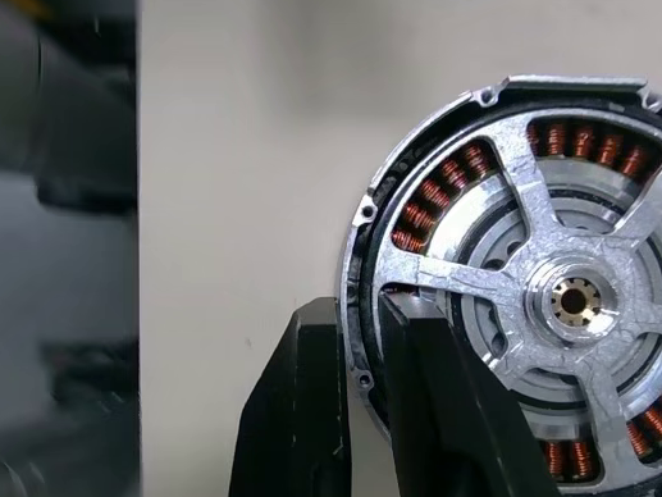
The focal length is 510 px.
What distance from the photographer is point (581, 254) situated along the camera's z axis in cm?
10.7

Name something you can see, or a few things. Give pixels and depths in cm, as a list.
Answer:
- motor housing [535, 297]: 10.6 cm
- spoked rotor [571, 297]: 10.7 cm

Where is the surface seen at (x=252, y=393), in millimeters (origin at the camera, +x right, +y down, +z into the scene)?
(-11, 20, 70)

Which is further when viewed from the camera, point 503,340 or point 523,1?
point 523,1

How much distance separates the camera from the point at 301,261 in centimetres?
12.8

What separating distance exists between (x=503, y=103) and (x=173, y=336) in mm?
95

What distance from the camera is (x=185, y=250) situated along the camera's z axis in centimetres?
12.1

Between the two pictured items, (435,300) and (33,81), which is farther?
(33,81)

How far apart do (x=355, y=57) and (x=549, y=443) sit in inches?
4.09

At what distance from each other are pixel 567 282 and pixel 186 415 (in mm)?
92

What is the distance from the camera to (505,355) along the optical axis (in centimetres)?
10.8

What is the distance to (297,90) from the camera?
0.13 m

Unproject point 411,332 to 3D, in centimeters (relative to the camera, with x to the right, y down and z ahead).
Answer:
(1.3, 1.3, 8.0)

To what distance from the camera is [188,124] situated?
12.2 cm

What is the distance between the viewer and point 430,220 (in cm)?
11.5

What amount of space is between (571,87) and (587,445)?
3.09 inches

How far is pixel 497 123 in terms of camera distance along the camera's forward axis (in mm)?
112

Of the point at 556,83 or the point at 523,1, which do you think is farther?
the point at 523,1
